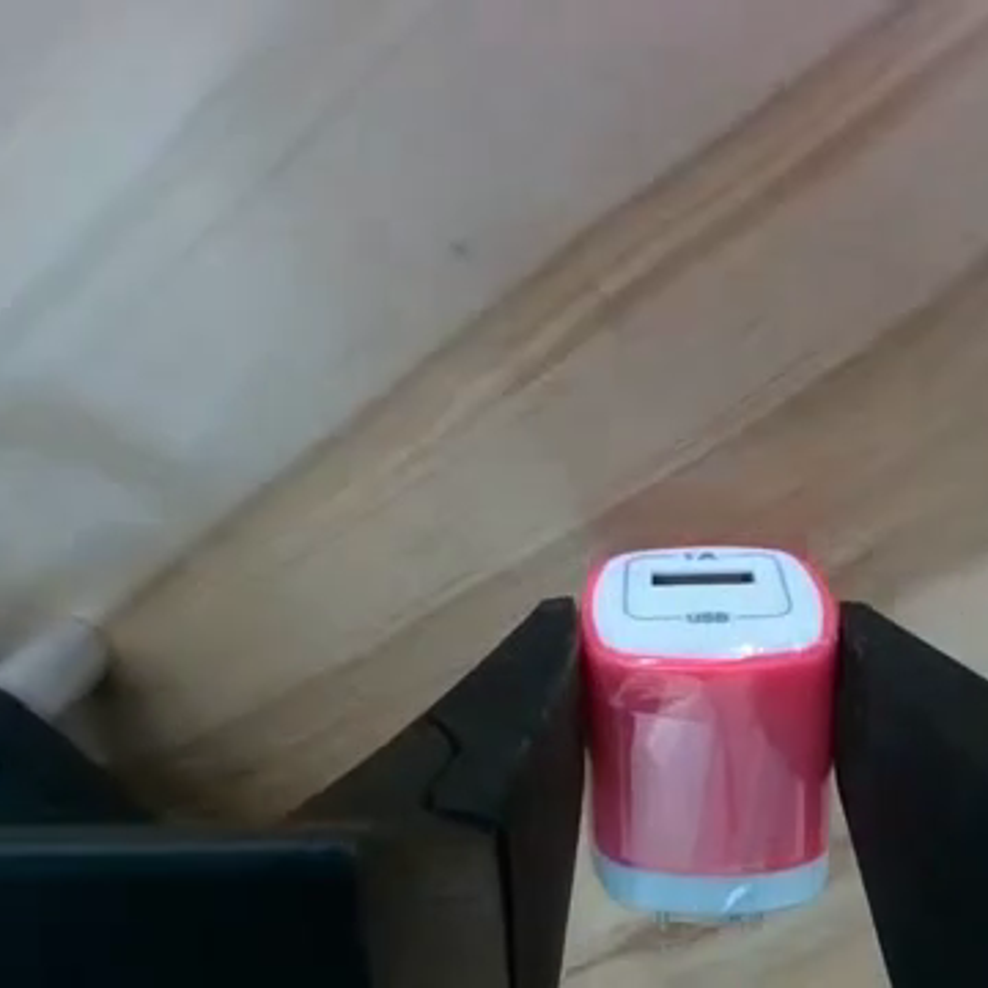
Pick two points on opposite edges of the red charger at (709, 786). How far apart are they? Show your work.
Real size: about 4.3 cm
Edges: (709, 547), (709, 918)
Size in the image = 918 - 547 = 371 px
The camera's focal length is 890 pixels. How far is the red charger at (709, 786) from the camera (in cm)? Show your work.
Distance = focal length * real size / size in the image = 890 * 4.3 / 371 = 10.3 cm
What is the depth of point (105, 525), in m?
0.132
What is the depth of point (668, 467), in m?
0.121
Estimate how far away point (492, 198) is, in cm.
10.8
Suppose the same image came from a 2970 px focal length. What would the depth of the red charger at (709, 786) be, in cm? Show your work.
Distance = focal length * real size / size in the image = 2970 * 4.3 / 371 = 34.4 cm
